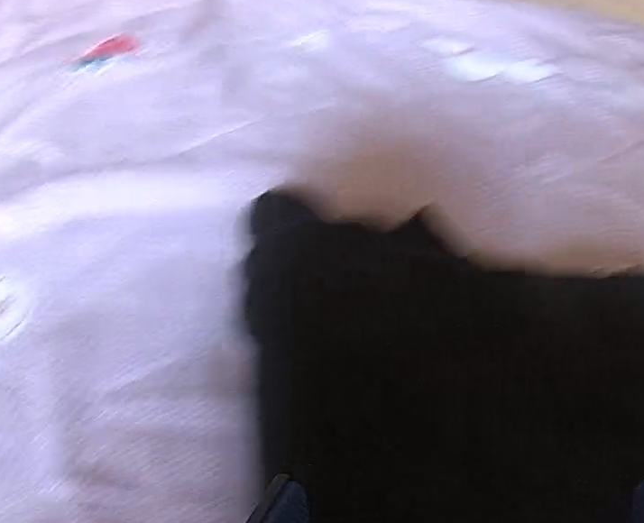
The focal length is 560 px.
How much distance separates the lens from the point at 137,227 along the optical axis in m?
0.253

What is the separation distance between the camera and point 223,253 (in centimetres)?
24.6

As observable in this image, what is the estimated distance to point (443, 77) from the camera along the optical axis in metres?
0.361

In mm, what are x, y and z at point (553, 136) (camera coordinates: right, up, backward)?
(142, 84, -326)

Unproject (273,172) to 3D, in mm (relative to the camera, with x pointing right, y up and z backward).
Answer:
(-25, 44, -277)

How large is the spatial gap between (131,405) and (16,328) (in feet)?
0.229

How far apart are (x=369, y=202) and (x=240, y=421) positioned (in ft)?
0.412

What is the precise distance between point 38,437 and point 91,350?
4.2 centimetres

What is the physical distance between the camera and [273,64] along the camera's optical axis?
1.176 feet

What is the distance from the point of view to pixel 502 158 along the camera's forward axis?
310 mm

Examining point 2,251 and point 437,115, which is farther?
point 437,115

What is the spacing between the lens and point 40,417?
19.2 cm

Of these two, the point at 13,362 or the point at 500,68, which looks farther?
the point at 500,68

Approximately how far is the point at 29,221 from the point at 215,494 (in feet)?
0.534

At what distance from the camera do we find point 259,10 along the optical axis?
423 mm

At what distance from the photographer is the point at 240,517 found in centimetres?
17.4

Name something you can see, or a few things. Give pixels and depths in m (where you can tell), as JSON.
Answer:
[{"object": "black folded garment", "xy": [513, 459]}, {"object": "pink strawberry-print bed cover", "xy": [17, 243], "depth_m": 0.240}]
